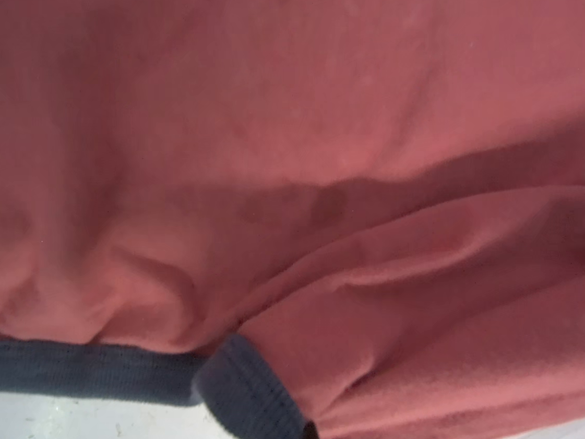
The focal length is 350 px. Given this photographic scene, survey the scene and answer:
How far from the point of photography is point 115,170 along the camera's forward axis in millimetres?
105

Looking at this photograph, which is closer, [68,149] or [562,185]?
[68,149]

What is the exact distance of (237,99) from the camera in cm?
10.2

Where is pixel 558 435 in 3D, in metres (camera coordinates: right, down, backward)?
(0.156, 0.119, -0.198)

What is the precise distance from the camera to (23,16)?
0.090m

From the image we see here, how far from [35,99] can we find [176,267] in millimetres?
59

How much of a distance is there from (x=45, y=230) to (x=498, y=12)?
5.65 inches

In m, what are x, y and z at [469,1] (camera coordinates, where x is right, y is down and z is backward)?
(0.049, -0.056, -0.100)

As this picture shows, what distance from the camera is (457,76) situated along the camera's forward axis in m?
0.106

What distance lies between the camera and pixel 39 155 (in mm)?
98

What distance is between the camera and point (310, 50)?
0.100 metres

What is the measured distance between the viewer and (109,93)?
9.8cm

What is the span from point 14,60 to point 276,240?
85 mm

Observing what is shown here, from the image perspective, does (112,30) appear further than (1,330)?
No

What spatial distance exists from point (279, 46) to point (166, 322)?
94mm

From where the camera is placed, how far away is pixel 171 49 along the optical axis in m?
0.097

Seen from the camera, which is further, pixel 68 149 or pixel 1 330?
pixel 1 330

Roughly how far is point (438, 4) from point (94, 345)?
0.154 metres

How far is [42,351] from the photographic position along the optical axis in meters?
0.125

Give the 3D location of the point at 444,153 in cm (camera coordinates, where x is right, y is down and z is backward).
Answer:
(4.9, -1.9, -11.4)

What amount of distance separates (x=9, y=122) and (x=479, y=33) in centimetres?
13.2
